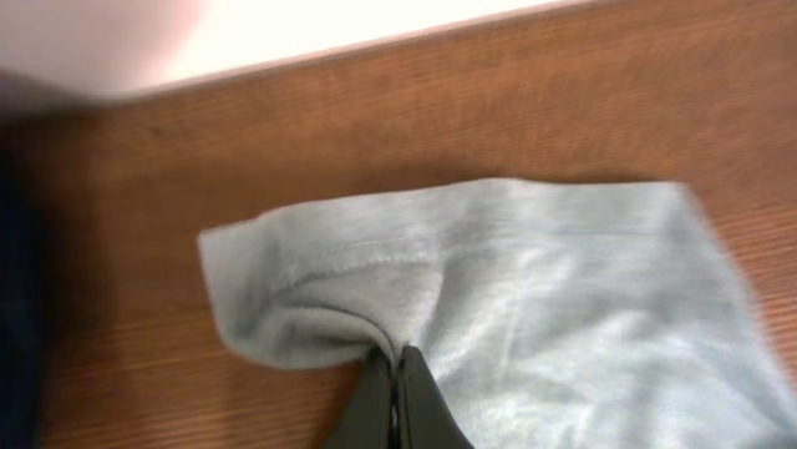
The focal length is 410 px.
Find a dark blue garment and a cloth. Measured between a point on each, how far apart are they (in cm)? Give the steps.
Dark blue garment: pixel (20, 282), depth ≈ 12.7 cm
Cloth: pixel (563, 291), depth ≈ 13.0 cm
Offset across the image ≈ 17.3 cm
Depth offset = 13.0 - 12.7 = 0.3 cm
Total distance = √(offset across the image² + depth offset²) = √(17.3² + 0.3²) = 17.3 cm
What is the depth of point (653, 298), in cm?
12.9
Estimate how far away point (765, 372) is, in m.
0.123
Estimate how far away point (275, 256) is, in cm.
13.4
